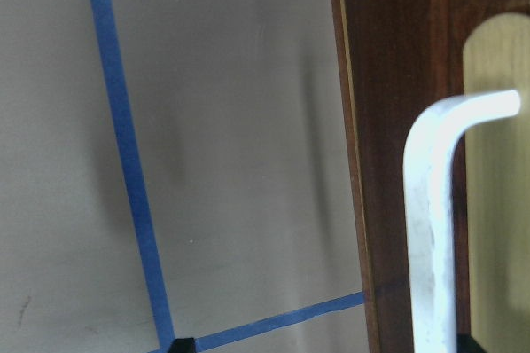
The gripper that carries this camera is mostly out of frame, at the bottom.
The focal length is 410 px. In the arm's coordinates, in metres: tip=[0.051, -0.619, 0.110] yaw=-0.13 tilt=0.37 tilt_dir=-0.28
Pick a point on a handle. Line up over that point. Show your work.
Handle: pixel (432, 249)
Going straight down, the gripper lands at: (241, 259)
Gap right in the image ≈ 0.022 m
Gap up in the image ≈ 0.045 m
Image right, in the arm's axes = (cos(yaw), sin(yaw)) = (cos(-0.13), sin(-0.13)) = (0.992, -0.130)
Image up, in the arm's axes = (-sin(yaw), cos(yaw)) = (0.130, 0.992)
Move = gap right · image right + gap up · image up = 0.022 · (0.992, -0.130) + 0.045 · (0.130, 0.992) = (0.028, 0.042) m
New position = tip + move = (0.051, -0.619) + (0.028, 0.042) = (0.079, -0.577) m
Distance to move = √(0.028² + 0.042²) = 0.050 m
Already lined up (within 0.02 m)? 0.050 ≥ 0.02, so no
